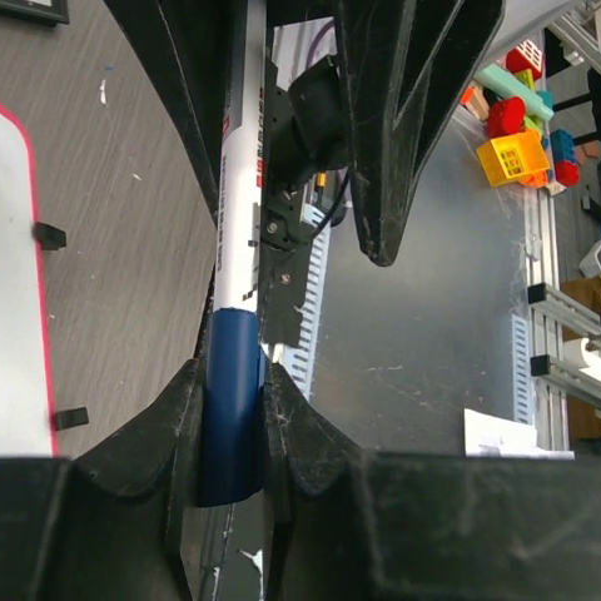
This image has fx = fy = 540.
What does the yellow basket at (x=512, y=157) measure across? (in m)
Approx. 0.070 m.

